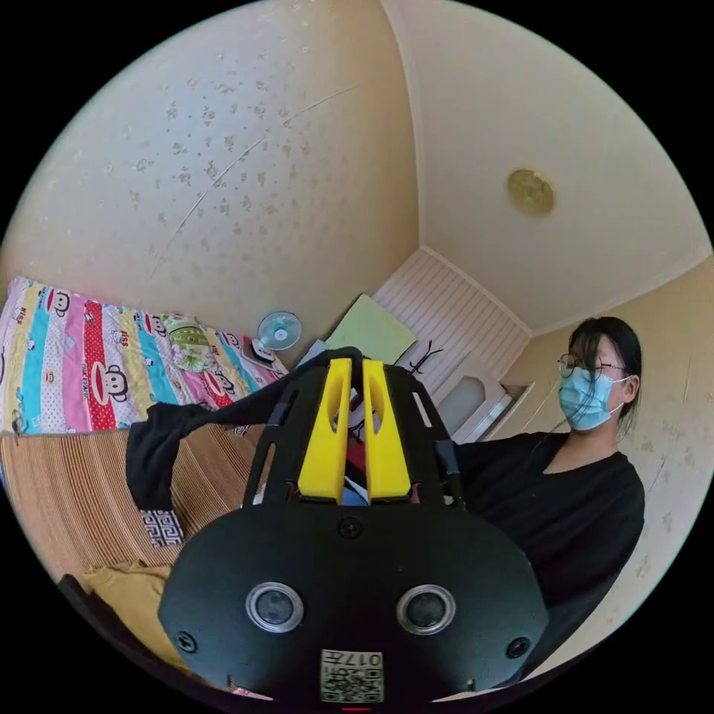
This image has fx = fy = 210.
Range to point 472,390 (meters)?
2.756m

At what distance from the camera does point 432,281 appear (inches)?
120.4in

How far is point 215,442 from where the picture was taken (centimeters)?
76.6cm

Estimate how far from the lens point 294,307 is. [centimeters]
208.3cm

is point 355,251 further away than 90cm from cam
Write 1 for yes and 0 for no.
1

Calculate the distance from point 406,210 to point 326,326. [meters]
1.855m

